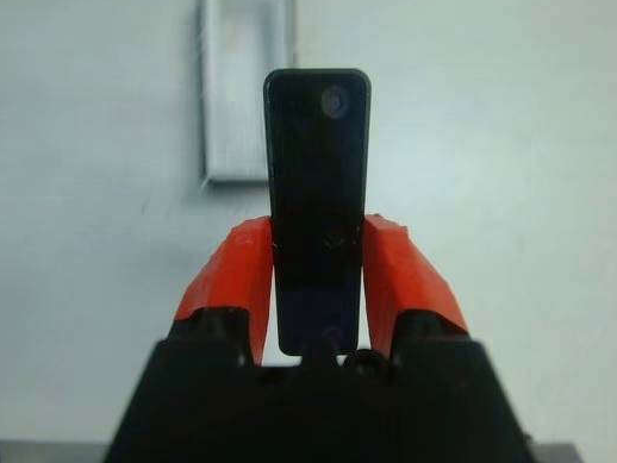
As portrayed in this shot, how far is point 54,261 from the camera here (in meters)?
0.18

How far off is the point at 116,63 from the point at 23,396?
17.7 centimetres

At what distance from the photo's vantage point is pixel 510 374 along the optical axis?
0.673 ft

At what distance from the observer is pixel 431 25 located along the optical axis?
8.94 inches

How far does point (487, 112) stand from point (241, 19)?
0.15 metres

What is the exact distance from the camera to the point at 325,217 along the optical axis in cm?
11.3

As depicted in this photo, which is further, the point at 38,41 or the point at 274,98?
the point at 38,41

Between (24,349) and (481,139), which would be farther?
(481,139)

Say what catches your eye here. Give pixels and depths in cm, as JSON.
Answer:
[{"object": "box", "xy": [244, 81], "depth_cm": 18.6}]

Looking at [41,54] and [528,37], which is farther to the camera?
[528,37]

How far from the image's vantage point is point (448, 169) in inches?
8.54

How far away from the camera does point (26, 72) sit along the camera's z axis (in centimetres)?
19.0

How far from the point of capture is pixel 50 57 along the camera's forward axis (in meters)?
0.19

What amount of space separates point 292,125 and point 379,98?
131mm

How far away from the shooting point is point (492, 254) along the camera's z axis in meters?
0.21

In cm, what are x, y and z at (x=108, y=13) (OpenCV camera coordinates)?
(-10.8, -11.7, 20.0)

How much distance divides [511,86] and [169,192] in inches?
8.59

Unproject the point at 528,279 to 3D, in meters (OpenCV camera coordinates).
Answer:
(0.135, 0.029, 0.215)
